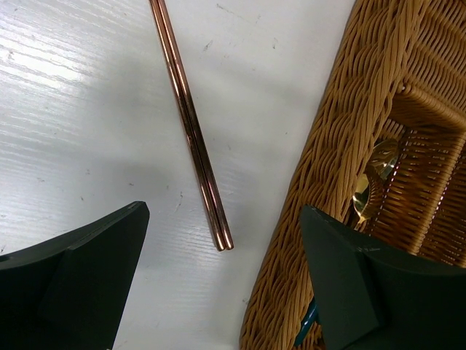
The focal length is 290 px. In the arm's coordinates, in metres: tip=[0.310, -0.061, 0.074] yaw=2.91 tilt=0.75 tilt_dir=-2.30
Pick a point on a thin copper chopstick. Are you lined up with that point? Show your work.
Thin copper chopstick: at (214, 208)
Where the gripper would land if lowered straight down: (189, 181)
Error right in the image ≈ 0.019 m
Error up in the image ≈ -0.022 m
Image right, in the arm's axes = (cos(yaw), sin(yaw)) = (cos(2.91), sin(2.91)) = (-0.973, 0.230)
Image up, in the arm's axes = (-sin(yaw), cos(yaw)) = (-0.230, -0.973)
Move = error right × image right + error up × image up = 0.019 × (-0.973, 0.230) + (-0.022) × (-0.230, -0.973) = (-0.013, 0.026) m
New position = tip + move = (0.310, -0.061) + (-0.013, 0.026) = (0.297, -0.035) m
Length of the move = √((-0.013)² + 0.026²) = 0.029 m
Lined up (within 0.02 m)? 0.029 ≥ 0.02, so no
